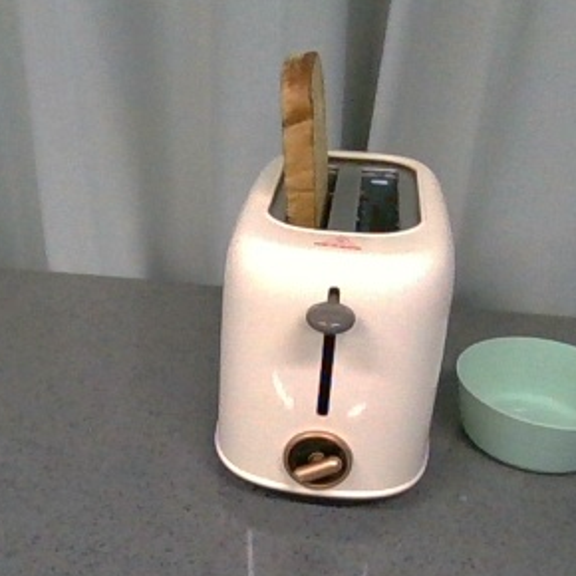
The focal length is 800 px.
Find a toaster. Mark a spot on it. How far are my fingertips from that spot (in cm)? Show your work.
Where the fingertips would meet: at (295, 571), depth ≈ 10.2 cm
Toaster: at (334, 308), depth ≈ 39.1 cm
Ahead = object depth − fingertip depth = 39.1 − 10.2 = 28.9 cm
Right of the fingertips ≈ 4.5 cm
Down from the fingertips ≈ -6.8 cm
Straight-line distance = √(ahead² + right² + down²) = √(28.9² + 4.5² + (-6.8)²) = 30.0 cm
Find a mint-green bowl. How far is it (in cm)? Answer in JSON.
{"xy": [547, 404], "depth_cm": 58.6}
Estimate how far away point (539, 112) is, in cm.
63.8
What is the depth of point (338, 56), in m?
0.635
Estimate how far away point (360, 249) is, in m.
0.408
